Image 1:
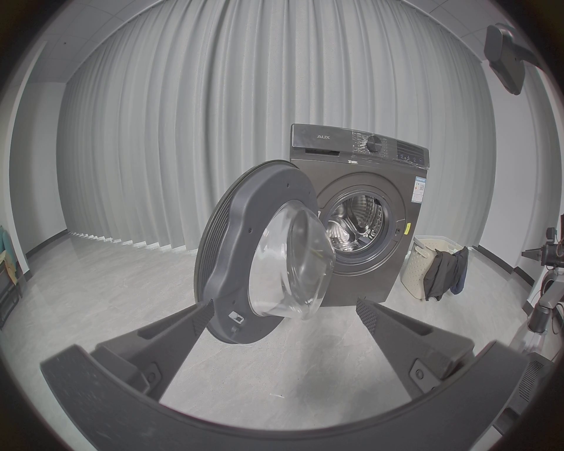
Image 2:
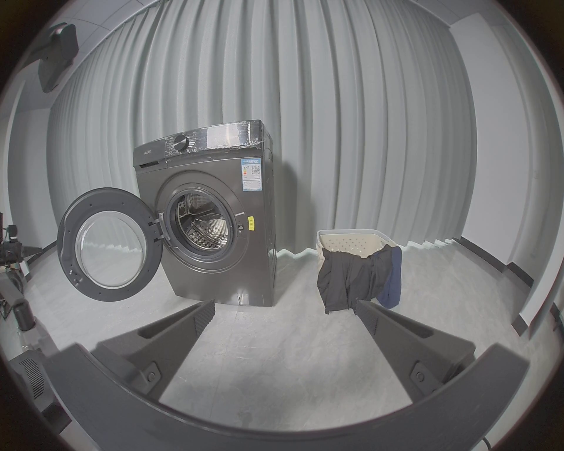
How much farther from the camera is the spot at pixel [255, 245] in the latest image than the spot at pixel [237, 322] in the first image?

0.362 meters

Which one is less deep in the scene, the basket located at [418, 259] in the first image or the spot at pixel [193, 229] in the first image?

the basket located at [418, 259] in the first image

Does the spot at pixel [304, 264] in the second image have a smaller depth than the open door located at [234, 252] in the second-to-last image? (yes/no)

no

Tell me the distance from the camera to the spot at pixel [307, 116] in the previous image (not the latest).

0.860 meters

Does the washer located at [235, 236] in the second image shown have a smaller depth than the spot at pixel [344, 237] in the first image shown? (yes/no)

yes

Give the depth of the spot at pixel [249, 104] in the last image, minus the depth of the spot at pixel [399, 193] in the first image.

0.343 meters

